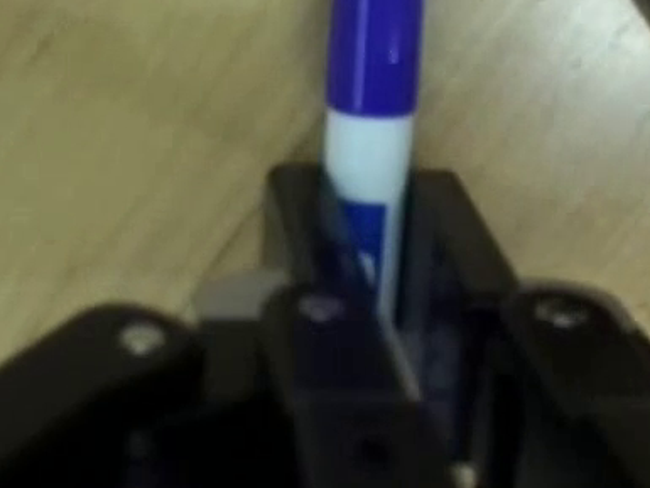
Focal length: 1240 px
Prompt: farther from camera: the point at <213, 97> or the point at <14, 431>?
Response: The point at <213, 97>

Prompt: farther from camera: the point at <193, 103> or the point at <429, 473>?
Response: The point at <193, 103>

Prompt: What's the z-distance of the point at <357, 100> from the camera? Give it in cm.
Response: About 15.7 centimeters

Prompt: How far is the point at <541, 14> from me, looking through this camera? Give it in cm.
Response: About 16.9 centimeters

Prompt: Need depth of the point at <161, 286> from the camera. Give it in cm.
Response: About 17.0 centimeters

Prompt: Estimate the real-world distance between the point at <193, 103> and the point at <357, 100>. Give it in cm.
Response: About 2.2 centimeters

